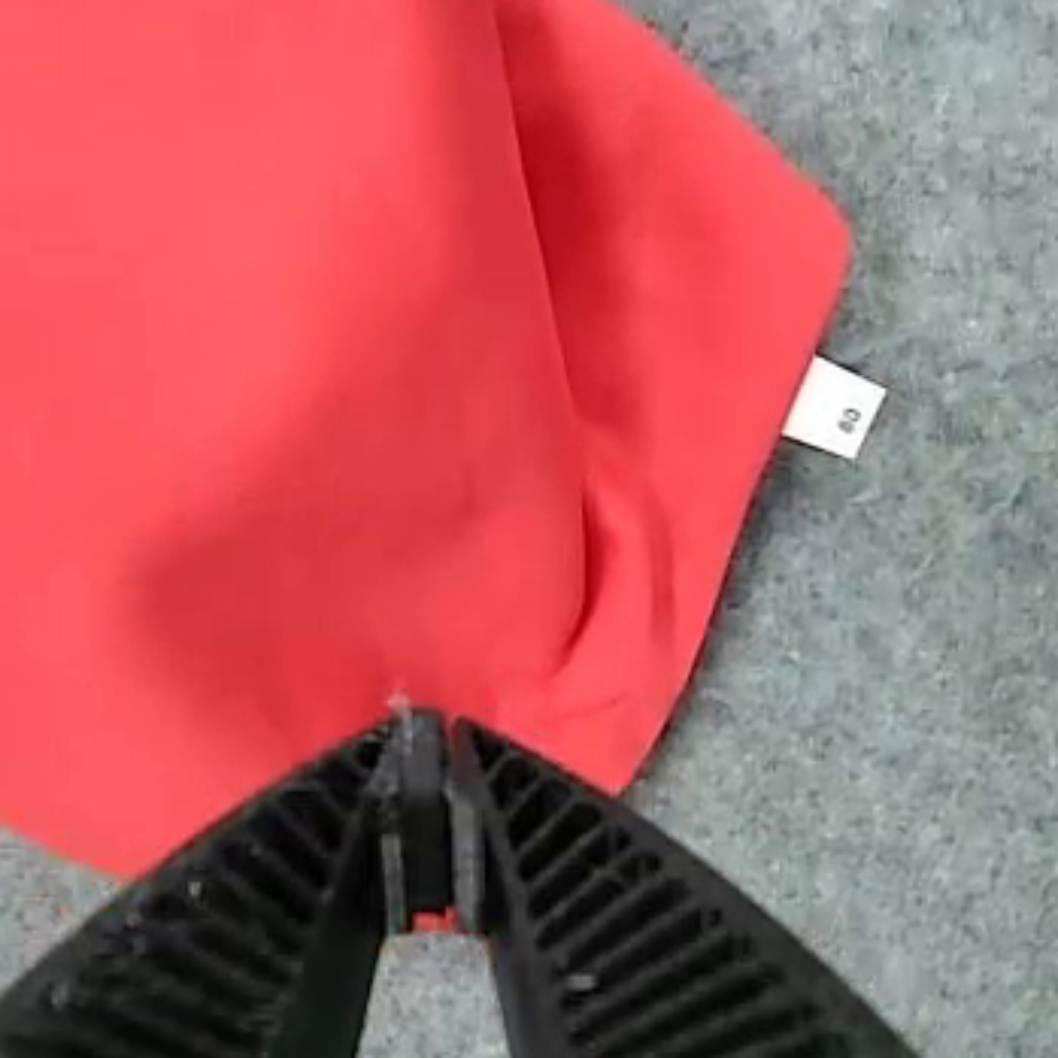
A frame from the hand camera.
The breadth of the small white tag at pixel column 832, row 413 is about 0.6 inches.
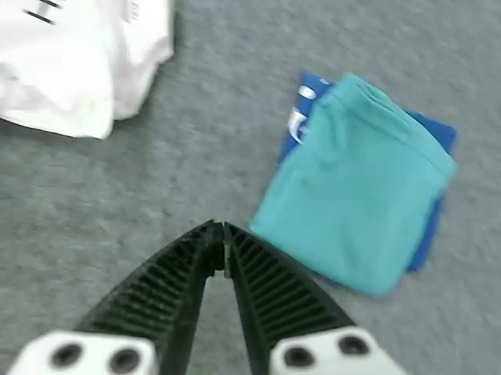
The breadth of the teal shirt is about 5.6 inches.
